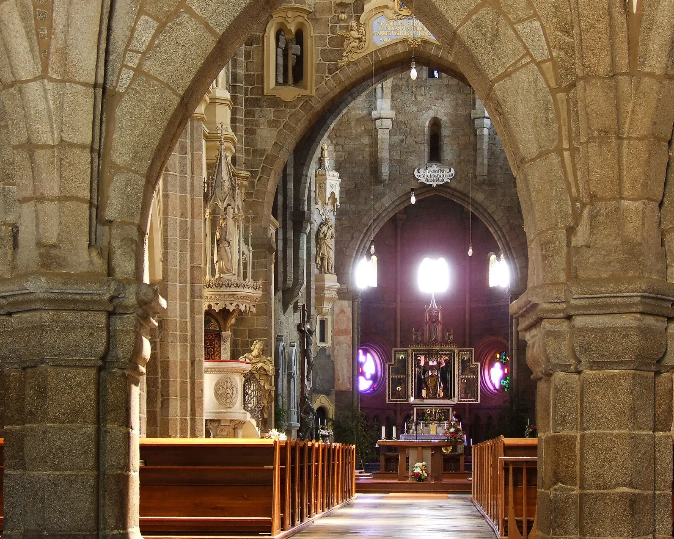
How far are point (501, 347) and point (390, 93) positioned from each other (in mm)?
7208

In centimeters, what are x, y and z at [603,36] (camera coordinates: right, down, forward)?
(122, -107, 572)

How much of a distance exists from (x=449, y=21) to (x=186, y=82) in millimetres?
1280

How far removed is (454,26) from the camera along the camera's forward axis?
5928 millimetres

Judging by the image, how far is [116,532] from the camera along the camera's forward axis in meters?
5.64

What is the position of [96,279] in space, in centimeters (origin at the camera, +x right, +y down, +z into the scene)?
(-108, 5, 560)

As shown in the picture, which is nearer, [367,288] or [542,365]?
[542,365]

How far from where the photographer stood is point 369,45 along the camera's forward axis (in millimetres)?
19479

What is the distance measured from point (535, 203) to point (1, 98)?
2563 mm

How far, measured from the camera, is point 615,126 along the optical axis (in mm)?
5729

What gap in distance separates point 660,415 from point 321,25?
14695 mm

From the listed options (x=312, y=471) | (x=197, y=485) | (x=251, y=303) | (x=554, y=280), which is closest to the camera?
(x=554, y=280)

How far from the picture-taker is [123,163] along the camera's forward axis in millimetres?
5835

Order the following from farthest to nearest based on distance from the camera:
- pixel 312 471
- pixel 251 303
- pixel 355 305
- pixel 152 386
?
pixel 355 305 → pixel 251 303 → pixel 152 386 → pixel 312 471

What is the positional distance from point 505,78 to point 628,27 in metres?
0.61

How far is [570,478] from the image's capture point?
5.65 meters

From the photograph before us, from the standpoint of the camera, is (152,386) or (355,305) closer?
(152,386)

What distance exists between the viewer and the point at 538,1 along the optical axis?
583 cm

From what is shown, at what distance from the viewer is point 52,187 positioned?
5717 mm

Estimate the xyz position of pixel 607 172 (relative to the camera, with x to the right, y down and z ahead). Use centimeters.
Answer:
(124, -44, 573)

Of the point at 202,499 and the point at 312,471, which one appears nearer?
the point at 202,499

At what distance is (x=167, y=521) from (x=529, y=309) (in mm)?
3745

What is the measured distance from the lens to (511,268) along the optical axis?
26.4 metres
